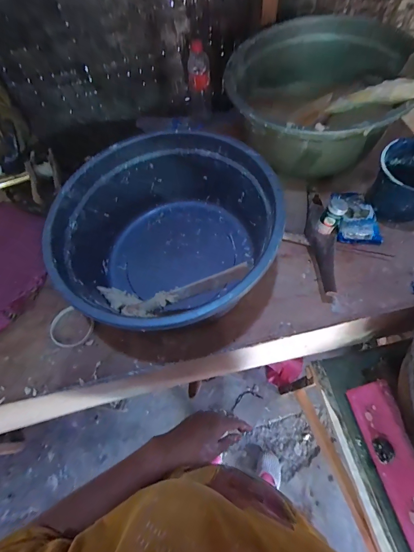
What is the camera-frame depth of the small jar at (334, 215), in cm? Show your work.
Opposite edges: (342, 198), (321, 234)
Actual span across the view ~ 8.3 cm
Span in pixels = sqrt((342 - 321)**2 + (234 - 198)**2) = 42 px
Focal length ~ 290 px
Depth = focal length * actual span / span in pixels = 290 * 8.3 / 42 = 57.3 cm
